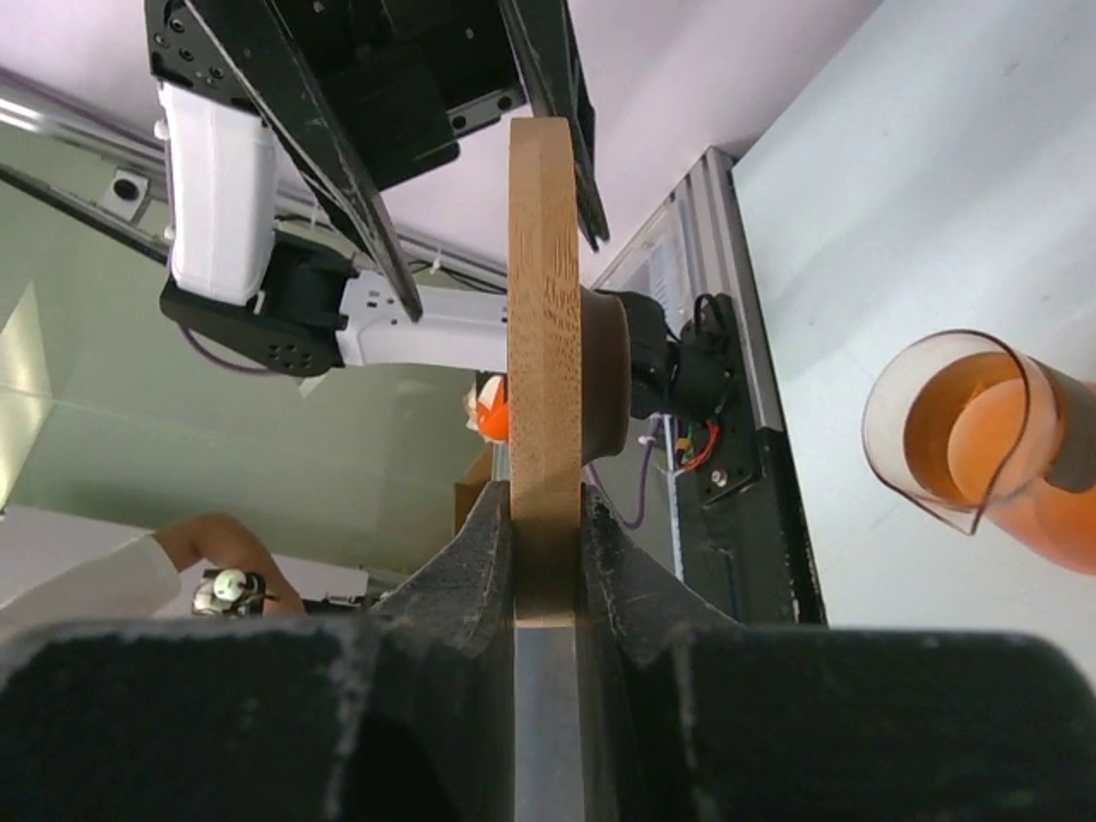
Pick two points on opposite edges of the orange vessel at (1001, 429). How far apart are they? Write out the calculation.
Physical size ~ 7.2 cm
Edge pixels: (965, 532), (1027, 356)
Size in pixels = sqrt((1027 - 965)**2 + (532 - 356)**2) = 187 px
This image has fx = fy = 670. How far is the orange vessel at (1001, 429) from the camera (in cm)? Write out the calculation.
Depth = focal length * physical size / size in pixels = 670 * 7.2 / 187 = 25.8 cm
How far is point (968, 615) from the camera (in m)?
0.360
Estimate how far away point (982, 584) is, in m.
0.358
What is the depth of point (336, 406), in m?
1.658
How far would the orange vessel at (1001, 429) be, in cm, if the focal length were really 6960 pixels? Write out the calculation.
Depth = focal length * physical size / size in pixels = 6960 * 7.2 / 187 = 268.0 cm
